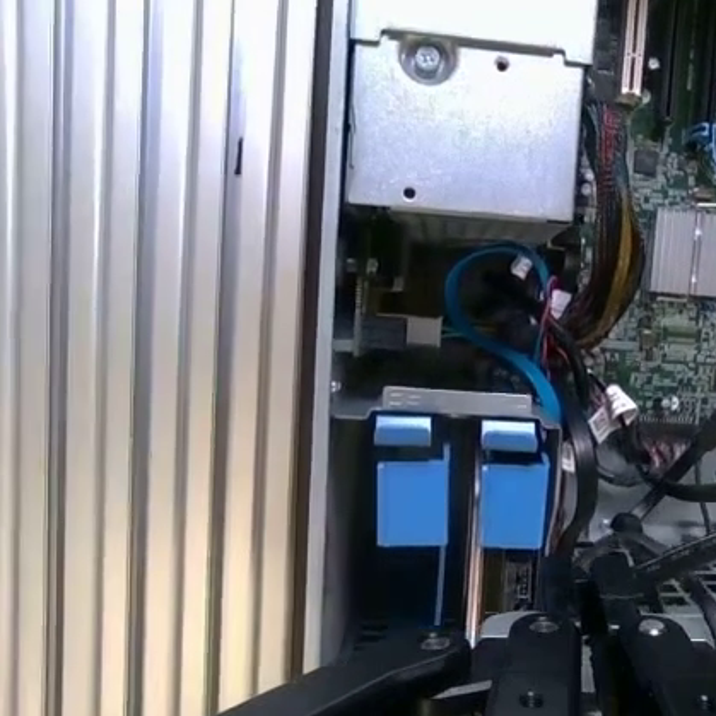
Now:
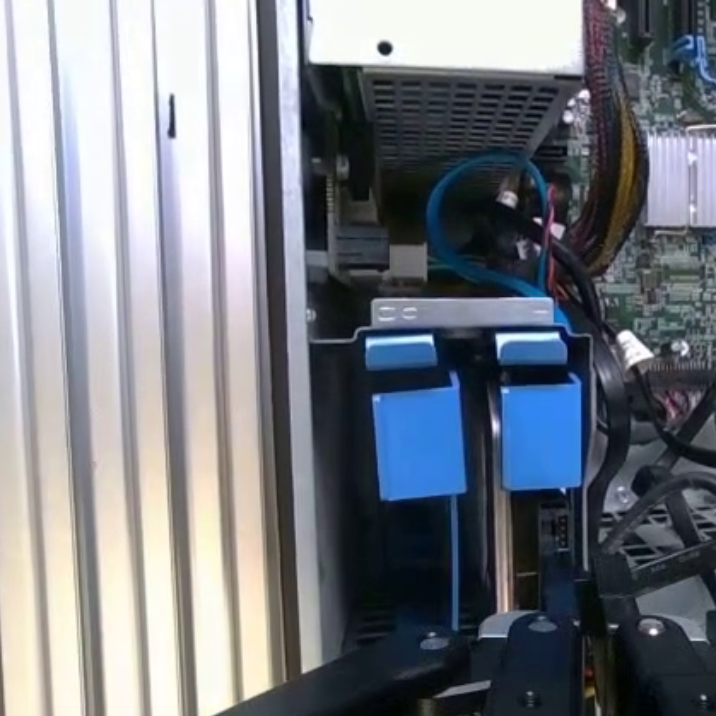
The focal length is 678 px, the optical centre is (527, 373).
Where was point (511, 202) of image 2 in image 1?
[522, 274]
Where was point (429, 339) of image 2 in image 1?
[427, 422]
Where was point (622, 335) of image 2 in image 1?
[611, 390]
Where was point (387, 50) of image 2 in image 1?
[411, 194]
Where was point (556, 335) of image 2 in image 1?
[531, 426]
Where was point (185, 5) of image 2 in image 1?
[258, 61]
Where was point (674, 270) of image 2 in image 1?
[672, 332]
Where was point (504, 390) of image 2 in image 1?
[485, 467]
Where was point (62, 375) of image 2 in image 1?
[128, 377]
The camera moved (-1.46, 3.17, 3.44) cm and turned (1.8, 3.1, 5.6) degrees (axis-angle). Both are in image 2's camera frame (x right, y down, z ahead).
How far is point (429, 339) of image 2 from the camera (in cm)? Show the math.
In image 1: (427, 422)
Lens distortion: small
Without the rotation = (427, 422) rotated by (-1.8, -3.1, -5.6) degrees = (395, 455)
Parallax in y = 455 - 339 = 116 px
Pixels from centre = 455 - 373 = 82 px
Depth = (focal length × move down - pixels from centre × move ahead) / parallax = (678 × 3.17 - 82 × 3.44) / 116 = (2149.26 - 282.08) / 116 = 1867.18 / 116 = 16.1 cm
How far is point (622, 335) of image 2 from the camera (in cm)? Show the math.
In image 1: (611, 390)
Lens distortion: small
Without the rotation = (611, 390) rotated by (-1.8, -3.1, -5.6) degrees = (576, 405)
Parallax in y = 405 - 335 = 70 px
Pixels from centre = 405 - 373 = 32 px
Depth = (focal length × move down - pixels from centre × move ahead) / parallax = (678 × 3.17 - 32 × 3.44) / 70 = (2149.26 - 110.08) / 70 = 2039.18 / 70 = 29.1 cm
